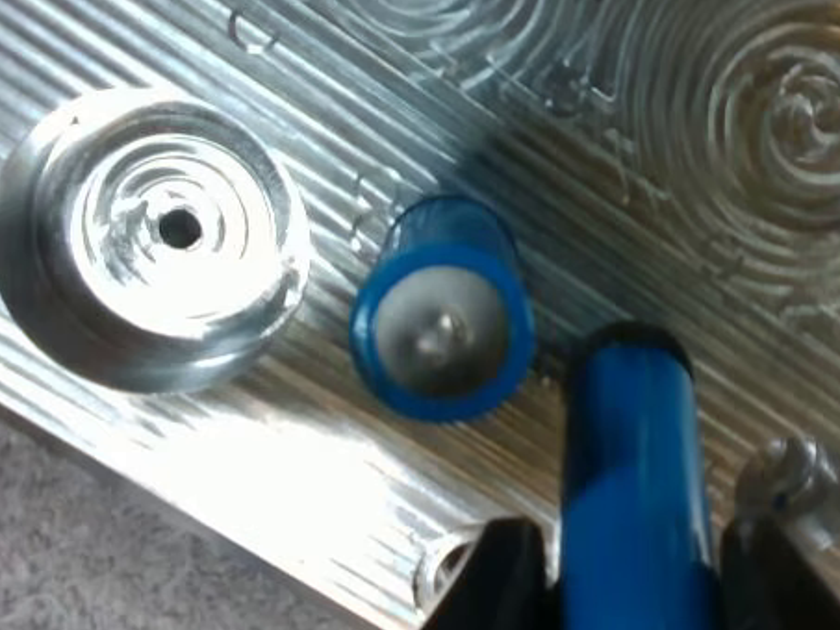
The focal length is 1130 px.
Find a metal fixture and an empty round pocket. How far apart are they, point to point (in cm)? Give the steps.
Metal fixture: at (798, 112), depth ≈ 15.5 cm
Empty round pocket: at (147, 232), depth ≈ 15.0 cm
Offset in the image plane ≈ 8.9 cm
Depth offset = 15.5 − 15.0 = 0.5 cm
Distance = √(offset in the image plane² + depth offset²) = √(8.9² + 0.5²) = 8.9 cm
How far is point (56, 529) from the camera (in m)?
0.21
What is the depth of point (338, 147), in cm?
14.9
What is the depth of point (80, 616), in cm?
21.4
